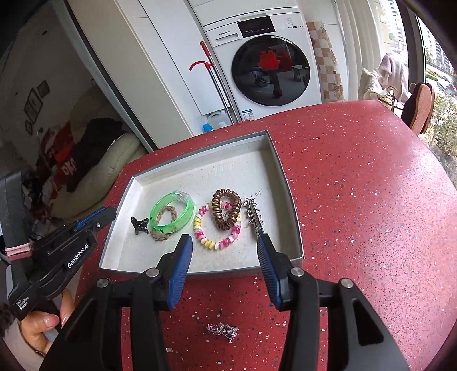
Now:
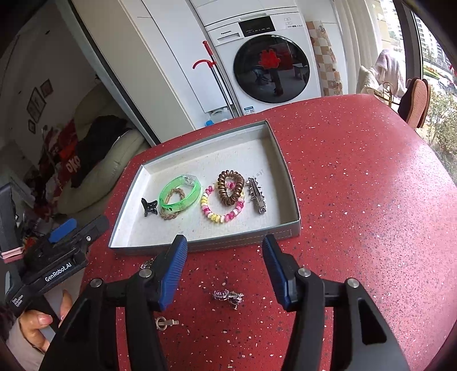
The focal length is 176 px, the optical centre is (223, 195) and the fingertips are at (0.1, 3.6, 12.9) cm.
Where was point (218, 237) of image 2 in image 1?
[212, 266]
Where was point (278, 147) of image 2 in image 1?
[278, 161]
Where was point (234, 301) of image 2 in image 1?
[228, 335]
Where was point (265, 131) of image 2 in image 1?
[265, 142]
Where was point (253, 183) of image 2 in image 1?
[251, 205]
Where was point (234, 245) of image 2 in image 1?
[230, 276]
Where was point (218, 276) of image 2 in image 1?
[212, 308]
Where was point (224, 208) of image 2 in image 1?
[218, 232]
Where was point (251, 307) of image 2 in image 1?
[246, 341]
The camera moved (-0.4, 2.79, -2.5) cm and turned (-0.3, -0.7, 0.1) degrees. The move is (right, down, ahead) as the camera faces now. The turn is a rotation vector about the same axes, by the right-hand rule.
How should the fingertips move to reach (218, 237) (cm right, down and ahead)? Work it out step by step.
Match in image 1: (212, 266)
Lens distortion: too large to triangulate
Depth ≈ 18.2 cm
Right of the camera ≈ -0.6 cm
Down from the camera ≈ 4.5 cm
From the fingertips = (right, down, depth) − fingertips = (-0.6, 4.5, 18.2) − (0.1, 3.6, 12.9) = (-0.7, 0.9, 5.3) cm
Between the fingers? no
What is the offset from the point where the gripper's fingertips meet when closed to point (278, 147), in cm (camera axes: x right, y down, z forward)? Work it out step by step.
Match in image 1: (278, 161)
Lens distortion: too large to triangulate
Depth ≈ 23.8 cm
Right of the camera ≈ 7.8 cm
Down from the camera ≈ -6.9 cm
From the fingertips = (right, down, depth) − fingertips = (7.8, -6.9, 23.8) − (0.1, 3.6, 12.9) = (7.7, -10.5, 10.9) cm
Between the fingers? no
